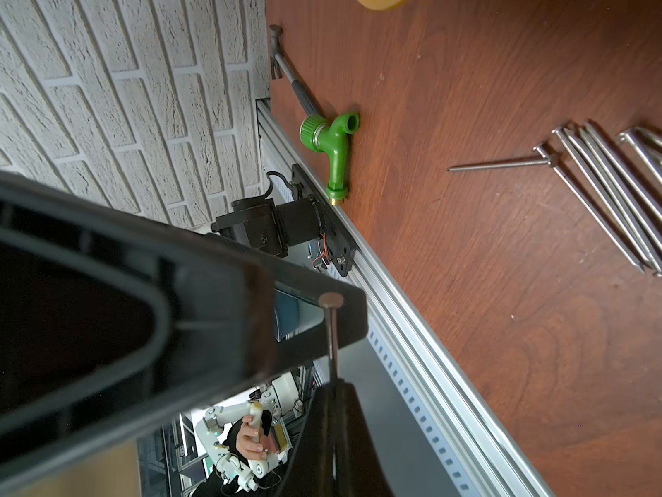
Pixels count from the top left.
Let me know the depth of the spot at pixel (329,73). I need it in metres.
That's 0.307 metres.
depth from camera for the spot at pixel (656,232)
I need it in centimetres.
Close to 11.9 centimetres.
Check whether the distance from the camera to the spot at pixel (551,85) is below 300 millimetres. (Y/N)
Y
